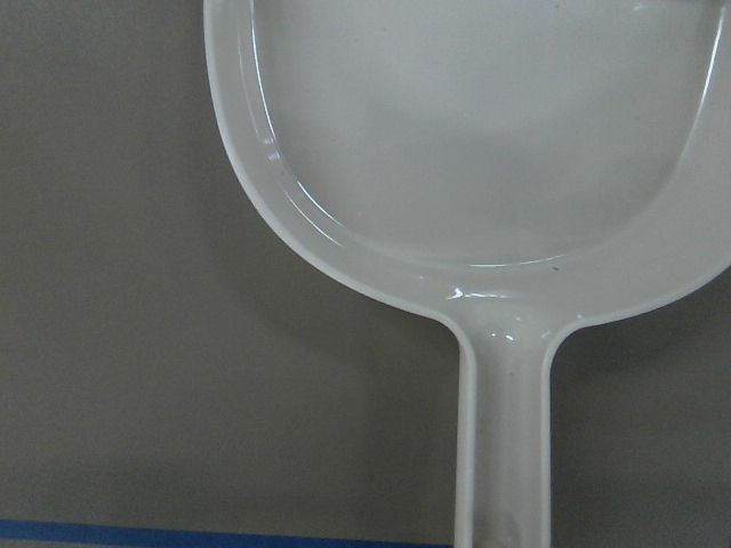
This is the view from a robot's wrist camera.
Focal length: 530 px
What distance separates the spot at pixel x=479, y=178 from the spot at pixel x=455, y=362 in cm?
Around 8.7 cm
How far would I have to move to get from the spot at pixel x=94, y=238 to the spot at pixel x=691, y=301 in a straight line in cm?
Around 28.2 cm
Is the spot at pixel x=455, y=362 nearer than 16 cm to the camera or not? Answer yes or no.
No
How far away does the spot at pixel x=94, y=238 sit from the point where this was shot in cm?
Around 24.2 cm
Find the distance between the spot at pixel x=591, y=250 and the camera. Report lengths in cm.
Around 24.6 cm
